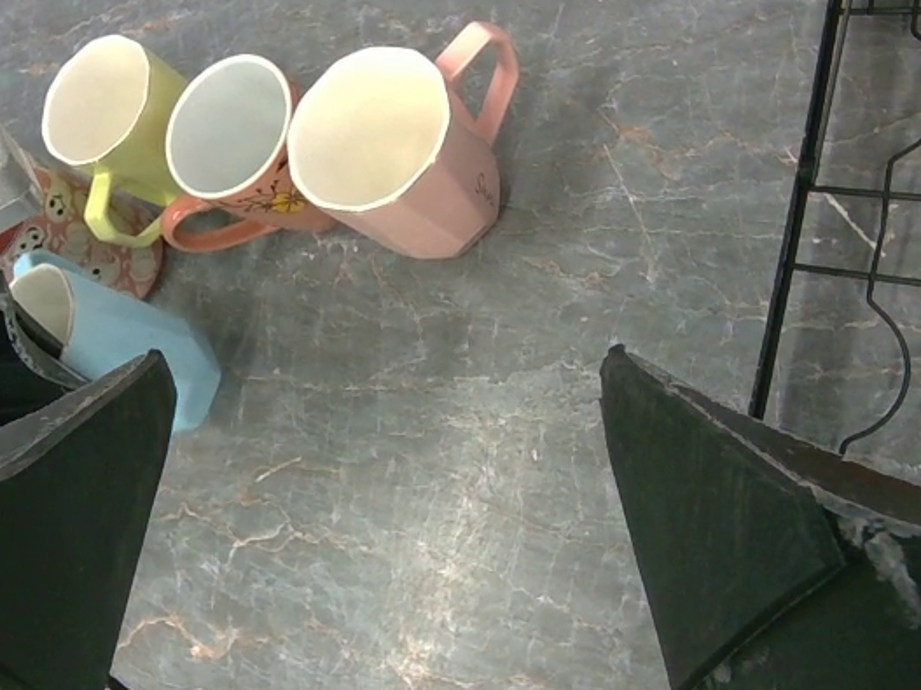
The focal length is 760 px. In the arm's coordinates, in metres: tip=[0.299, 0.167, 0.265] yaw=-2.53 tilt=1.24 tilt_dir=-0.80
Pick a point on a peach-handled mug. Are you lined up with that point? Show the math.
Peach-handled mug: at (235, 107)
Where the gripper would land if lowered straight down: (612, 466)
Error right in the picture ~ -0.174 m
Error up in the picture ~ 0.195 m
Picture right, in the arm's axes = (cos(yaw), sin(yaw)) = (cos(-2.53), sin(-2.53)) = (-0.819, -0.574)
Picture up, in the arm's axes = (-sin(yaw), cos(yaw)) = (0.574, -0.819)
Move = error right * picture right + error up * picture up = -0.174 * (-0.819, -0.574) + 0.195 * (0.574, -0.819) = (0.254, -0.060) m
New position = tip + move = (0.299, 0.167) + (0.254, -0.060) = (0.553, 0.107) m
Distance to move = sqrt(0.254**2 + (-0.060)**2) = 0.261 m
Lined up (within 0.02 m)? 0.261 >= 0.02, so no
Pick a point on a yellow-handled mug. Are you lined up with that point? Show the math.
Yellow-handled mug: at (116, 88)
Where the gripper would land if lowered straight down: (612, 466)
Error right in the picture ~ -0.244 m
Error up in the picture ~ 0.214 m
Picture right, in the arm's axes = (cos(yaw), sin(yaw)) = (cos(-2.53), sin(-2.53)) = (-0.819, -0.574)
Picture up, in the arm's axes = (-sin(yaw), cos(yaw)) = (0.574, -0.819)
Move = error right * picture right + error up * picture up = -0.244 * (-0.819, -0.574) + 0.214 * (0.574, -0.819) = (0.323, -0.035) m
New position = tip + move = (0.299, 0.167) + (0.323, -0.035) = (0.622, 0.132) m
Distance to move = sqrt(0.323**2 + (-0.035)**2) = 0.325 m
Lined up (within 0.02 m)? 0.325 >= 0.02, so no
